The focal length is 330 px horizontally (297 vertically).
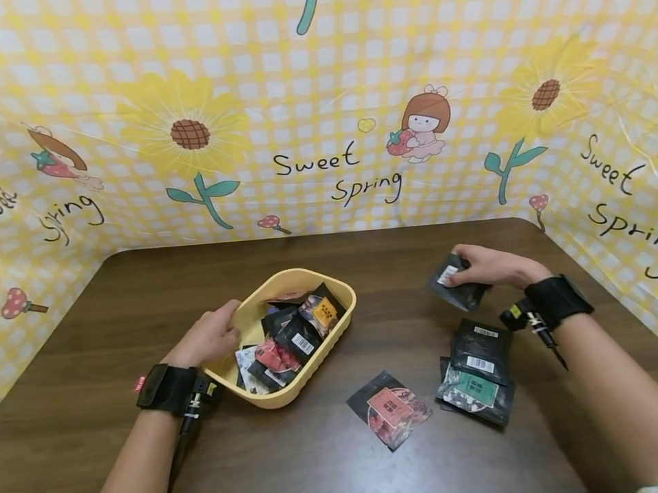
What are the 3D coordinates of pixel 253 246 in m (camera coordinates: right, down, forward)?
(-0.184, 0.000, 0.824)

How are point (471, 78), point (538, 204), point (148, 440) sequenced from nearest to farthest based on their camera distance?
point (148, 440) < point (471, 78) < point (538, 204)

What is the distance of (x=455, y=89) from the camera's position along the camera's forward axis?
57.4cm

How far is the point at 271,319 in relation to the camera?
0.506 m

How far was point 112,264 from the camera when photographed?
0.764 m

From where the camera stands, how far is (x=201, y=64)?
0.444 m

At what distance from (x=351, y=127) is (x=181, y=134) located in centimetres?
28.0

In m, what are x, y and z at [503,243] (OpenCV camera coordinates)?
(0.383, -0.008, 0.728)

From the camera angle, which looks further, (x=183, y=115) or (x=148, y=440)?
(x=183, y=115)

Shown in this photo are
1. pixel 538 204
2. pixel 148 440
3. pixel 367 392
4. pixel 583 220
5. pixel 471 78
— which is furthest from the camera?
pixel 538 204

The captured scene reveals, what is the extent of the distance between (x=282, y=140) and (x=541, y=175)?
0.559 meters

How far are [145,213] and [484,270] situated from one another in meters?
0.615

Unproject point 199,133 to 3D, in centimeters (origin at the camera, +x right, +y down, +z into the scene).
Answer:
(-20.4, -19.8, 52.8)

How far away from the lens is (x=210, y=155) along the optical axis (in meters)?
0.575

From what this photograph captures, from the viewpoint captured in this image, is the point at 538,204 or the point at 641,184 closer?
the point at 641,184

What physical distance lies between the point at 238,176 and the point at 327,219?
239 millimetres

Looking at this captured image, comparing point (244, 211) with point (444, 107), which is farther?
point (244, 211)

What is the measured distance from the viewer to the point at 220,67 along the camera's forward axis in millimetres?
453

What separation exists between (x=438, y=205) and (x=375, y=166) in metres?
0.205

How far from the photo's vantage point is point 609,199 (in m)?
0.552

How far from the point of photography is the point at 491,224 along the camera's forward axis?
818mm

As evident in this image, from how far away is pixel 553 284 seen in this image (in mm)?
388

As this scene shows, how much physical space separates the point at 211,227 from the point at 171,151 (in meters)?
0.237
